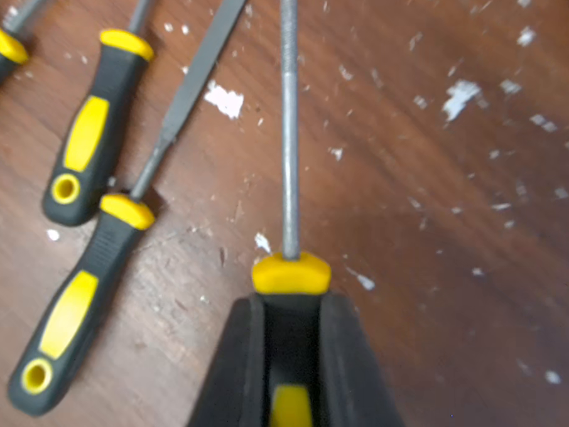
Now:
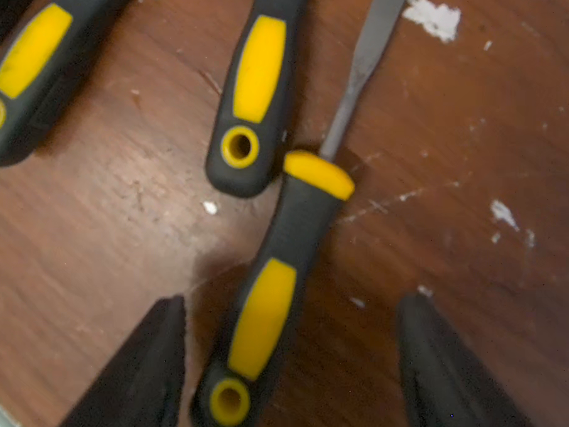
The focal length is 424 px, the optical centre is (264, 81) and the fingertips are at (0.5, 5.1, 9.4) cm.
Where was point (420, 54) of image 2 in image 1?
[214, 126]
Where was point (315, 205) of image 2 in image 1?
[119, 232]
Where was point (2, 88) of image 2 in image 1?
out of view
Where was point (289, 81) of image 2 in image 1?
[109, 143]
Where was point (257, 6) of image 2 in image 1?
[92, 89]
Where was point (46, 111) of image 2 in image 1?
out of view
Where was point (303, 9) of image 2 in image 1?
[130, 90]
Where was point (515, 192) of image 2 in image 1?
[272, 227]
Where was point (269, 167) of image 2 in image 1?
[87, 204]
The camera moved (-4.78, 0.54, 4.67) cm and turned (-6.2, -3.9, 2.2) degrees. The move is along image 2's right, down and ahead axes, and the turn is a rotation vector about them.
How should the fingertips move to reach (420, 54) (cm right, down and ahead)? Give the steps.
In image 1: (214, 126)
Lens distortion: small
With the camera's turn undone = (214, 126) rotated by (6.2, 3.9, -2.2) degrees = (244, 81)
Shift in x = 244 - 420 = -176 px
Pixels from centre = 244 - 264 = -20 px
Depth = (focal length · move right - pixels from centre · move ahead) / shift = (424 · (-4.78) - (-20) · 4.67) / (-176) = (-2026.72 - (-93.4)) / (-176) = -1933.32 / (-176) = 11.0 cm
Right of the camera = (x - centre x) · depth / focal length = (420 - 264) · 11.0 / 424 = 4.0 cm
Down from the camera = (y - centre y) · depth / focal length = (54 - 81) · 11.0 / 424 = -0.7 cm
Offset = (right, down, depth) - fingertips = (4.0, -0.7, 11.0) - (0.5, 5.1, 9.4) = (3.5, -5.8, 1.6) cm
Between the fingers? no
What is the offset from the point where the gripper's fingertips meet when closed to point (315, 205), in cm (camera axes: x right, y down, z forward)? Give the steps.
In image 1: (119, 232)
Lens distortion: small
With the camera's turn undone = (119, 232) rotated by (6.2, 3.9, -2.2) degrees = (159, 184)
Shift in x = 159 - 315 = -156 px
Pixels from centre = 159 - 264 = -105 px
Depth = (focal length · move right - pixels from centre · move ahead) / shift = (424 · (-4.78) - (-105) · 4.67) / (-156) = (-2026.72 - (-490.35)) / (-156) = -1536.37 / (-156) = 9.8 cm
Right of the camera ≈ 1.2 cm
Down from the camera ≈ 2.7 cm
Offset = (right, down, depth) - fingertips = (1.2, 2.7, 9.8) - (0.5, 5.1, 9.4) = (0.7, -2.4, 0.4) cm
Between the fingers? no
